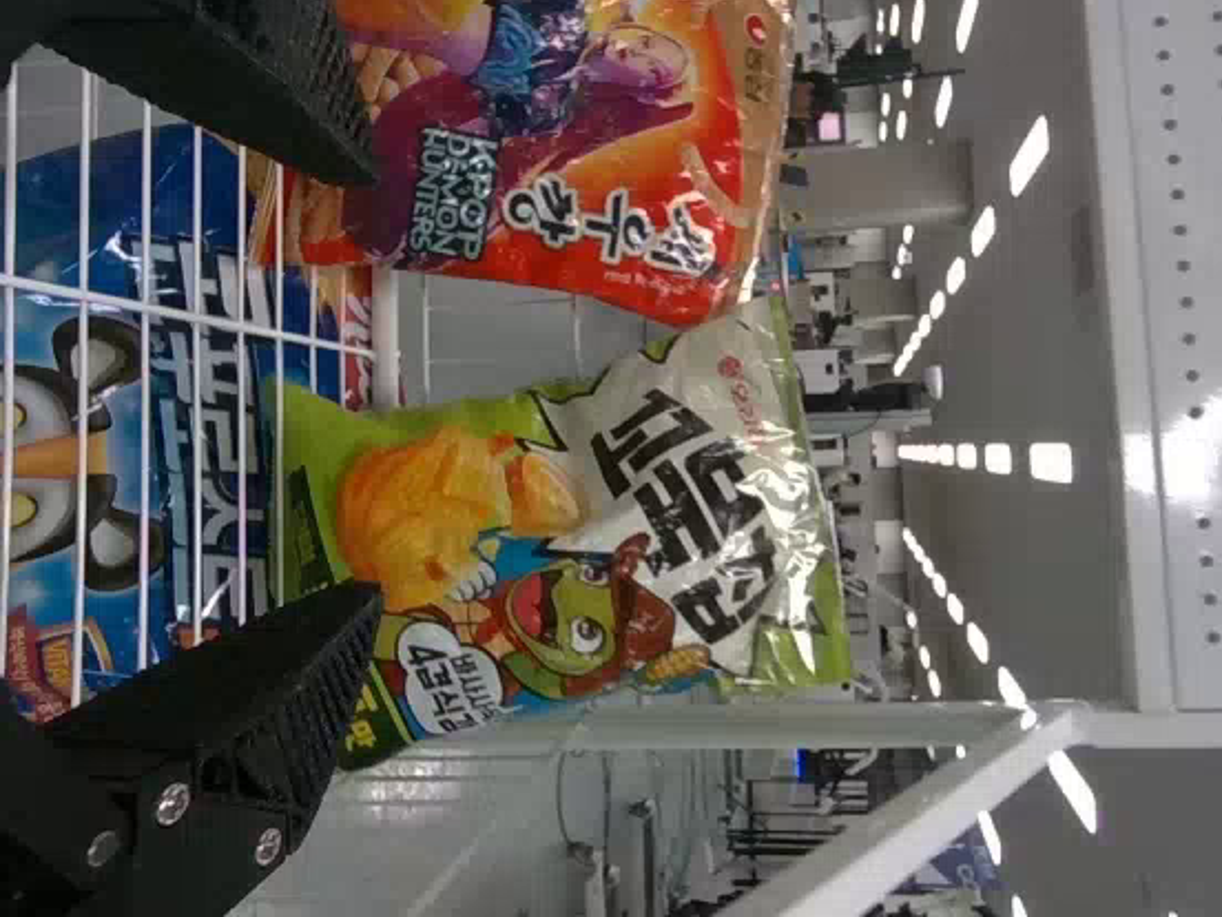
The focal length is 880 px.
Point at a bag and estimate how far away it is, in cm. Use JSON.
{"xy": [567, 541], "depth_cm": 33.2}
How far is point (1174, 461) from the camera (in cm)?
37.2
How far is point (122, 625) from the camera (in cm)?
35.9
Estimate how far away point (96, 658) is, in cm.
35.5
